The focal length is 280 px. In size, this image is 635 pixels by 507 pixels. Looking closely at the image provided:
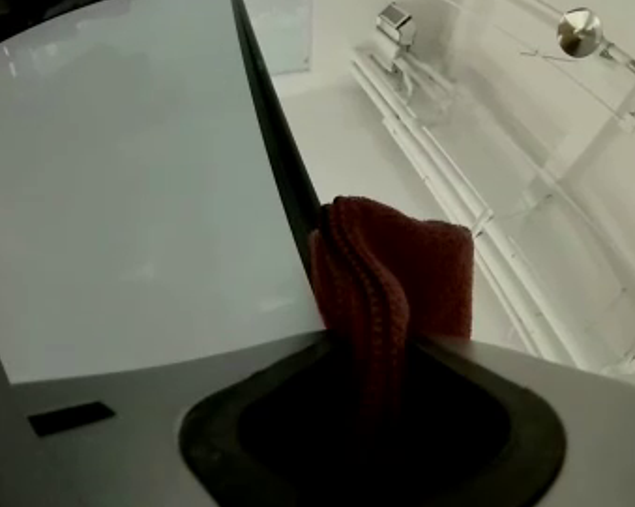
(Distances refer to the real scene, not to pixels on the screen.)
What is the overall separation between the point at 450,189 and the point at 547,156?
947mm

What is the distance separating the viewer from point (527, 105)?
1639 millimetres

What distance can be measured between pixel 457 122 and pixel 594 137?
4.635 ft

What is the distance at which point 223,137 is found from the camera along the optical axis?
20.4 cm

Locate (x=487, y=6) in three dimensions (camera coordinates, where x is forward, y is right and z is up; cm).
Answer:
(152.1, 138.4, 207.1)

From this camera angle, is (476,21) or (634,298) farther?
(476,21)

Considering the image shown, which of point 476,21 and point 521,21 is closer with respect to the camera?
point 521,21

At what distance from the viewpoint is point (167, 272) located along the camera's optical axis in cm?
16.0

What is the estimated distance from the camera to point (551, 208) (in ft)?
5.731

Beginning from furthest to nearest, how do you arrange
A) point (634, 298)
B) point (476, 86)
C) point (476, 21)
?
point (476, 86) > point (476, 21) > point (634, 298)

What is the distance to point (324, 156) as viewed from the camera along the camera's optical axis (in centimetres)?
231.8

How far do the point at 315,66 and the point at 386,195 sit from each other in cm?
152.3

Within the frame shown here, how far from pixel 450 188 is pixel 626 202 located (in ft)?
4.049

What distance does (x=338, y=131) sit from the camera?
2.420 metres

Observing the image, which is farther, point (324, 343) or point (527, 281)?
point (527, 281)

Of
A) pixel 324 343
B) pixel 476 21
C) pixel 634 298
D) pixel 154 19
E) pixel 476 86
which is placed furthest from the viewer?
pixel 476 86

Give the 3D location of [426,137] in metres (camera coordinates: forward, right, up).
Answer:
(1.795, 0.765, 0.821)

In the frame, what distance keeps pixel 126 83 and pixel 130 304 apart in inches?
9.71

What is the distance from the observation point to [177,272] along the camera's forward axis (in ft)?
0.522

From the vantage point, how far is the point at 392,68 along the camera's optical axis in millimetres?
2200

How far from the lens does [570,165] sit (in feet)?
4.374

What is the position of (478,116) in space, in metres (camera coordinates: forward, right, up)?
(2.165, 1.504, 1.263)

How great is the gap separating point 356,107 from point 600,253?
8.290 ft
